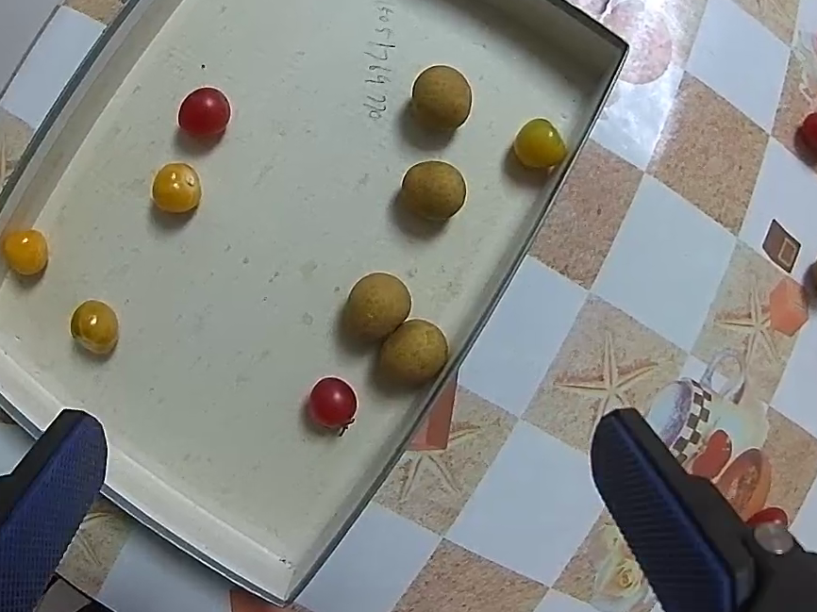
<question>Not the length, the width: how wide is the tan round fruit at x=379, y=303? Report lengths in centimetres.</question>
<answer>Around 2.5 cm across.</answer>
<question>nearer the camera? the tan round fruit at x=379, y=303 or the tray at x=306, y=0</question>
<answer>The tan round fruit is the nearer one.</answer>
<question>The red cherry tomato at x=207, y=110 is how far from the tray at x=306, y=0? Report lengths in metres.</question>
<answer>The distance is about 0.079 m.</answer>
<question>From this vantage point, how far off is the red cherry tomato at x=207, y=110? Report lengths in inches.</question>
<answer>Roughly 9.8 in.</answer>
